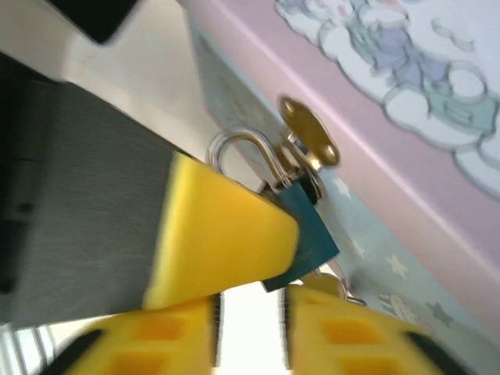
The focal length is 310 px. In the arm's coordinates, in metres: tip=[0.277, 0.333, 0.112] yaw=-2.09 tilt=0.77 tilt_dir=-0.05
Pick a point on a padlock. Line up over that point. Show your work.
Padlock: pixel (306, 234)
Spot straight below the gripper: (318, 275)
Gap right in the picture ≈ 0.016 m, ignoring height (the point only appears left of the landing spot because of the viewpoint)
Gap up in the picture ≈ 0.019 m
Picture right, in the arm's axes = (cos(yaw), sin(yaw)) = (cos(-2.09), sin(-2.09)) = (-0.496, -0.868)
Picture up, in the arm's axes = (-sin(yaw), cos(yaw)) = (0.868, -0.496)
Move = gap right × picture right + gap up × picture up = 0.016 × (-0.496, -0.868) + 0.019 × (0.868, -0.496) = (0.009, -0.023) m
New position = tip + move = (0.277, 0.333) + (0.009, -0.023) = (0.286, 0.310) m
Length of the move = √(0.009² + (-0.023)²) = 0.025 m
Already lined up (within 0.02 m)? 0.025 ≥ 0.02, so no
